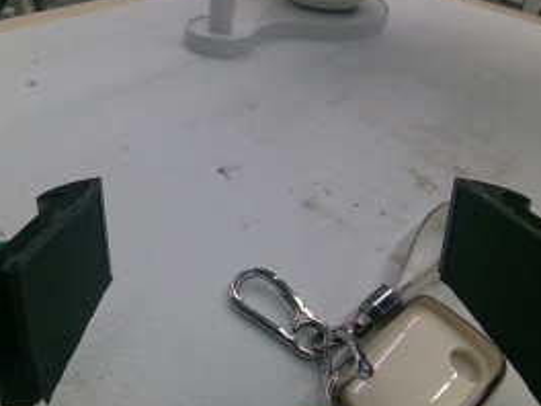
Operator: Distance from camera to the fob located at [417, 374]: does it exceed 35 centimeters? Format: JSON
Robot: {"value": false}
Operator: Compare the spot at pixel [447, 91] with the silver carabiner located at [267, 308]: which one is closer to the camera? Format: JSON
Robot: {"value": "silver carabiner located at [267, 308]"}
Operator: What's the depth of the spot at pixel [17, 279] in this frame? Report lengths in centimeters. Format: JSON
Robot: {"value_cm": 6.4}
